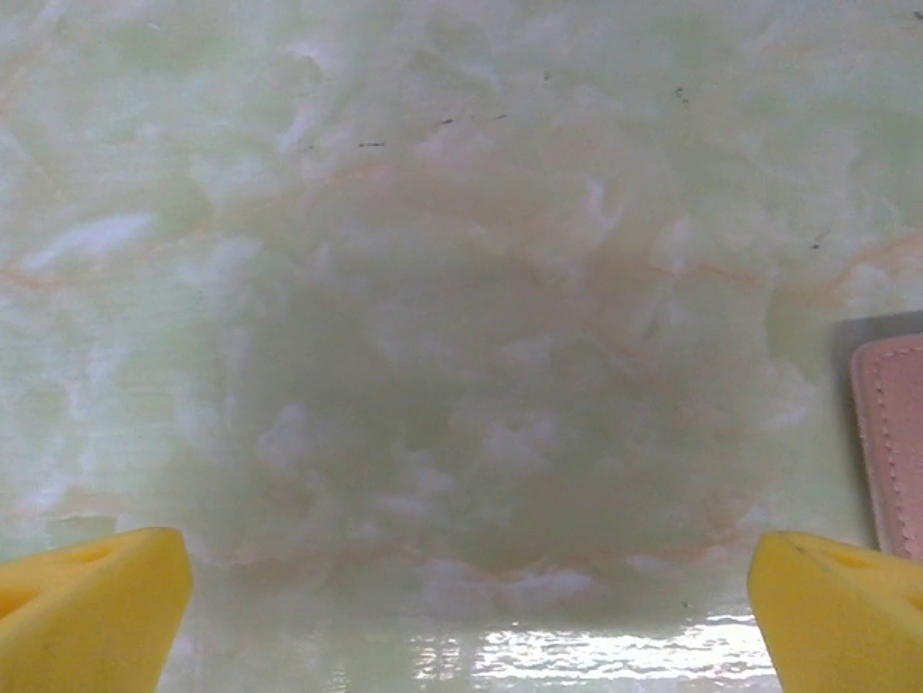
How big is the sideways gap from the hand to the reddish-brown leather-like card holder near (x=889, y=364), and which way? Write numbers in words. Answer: right nine centimetres
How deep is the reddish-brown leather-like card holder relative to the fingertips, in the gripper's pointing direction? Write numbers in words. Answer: three centimetres
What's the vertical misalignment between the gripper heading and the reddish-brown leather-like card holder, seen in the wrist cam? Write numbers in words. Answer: up one centimetre
